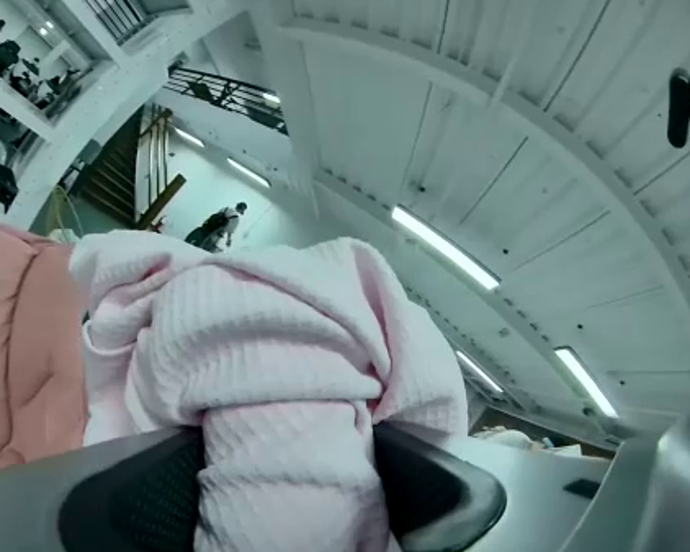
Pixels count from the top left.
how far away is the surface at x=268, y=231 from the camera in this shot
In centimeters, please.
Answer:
419.7 centimeters
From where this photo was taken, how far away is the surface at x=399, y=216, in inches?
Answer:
91.7 inches
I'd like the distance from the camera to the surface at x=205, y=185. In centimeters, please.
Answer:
429.0 centimeters
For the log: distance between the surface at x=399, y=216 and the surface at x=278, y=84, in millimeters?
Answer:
1623 millimeters
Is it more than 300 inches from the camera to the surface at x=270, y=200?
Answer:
No
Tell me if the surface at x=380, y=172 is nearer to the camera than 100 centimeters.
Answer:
No
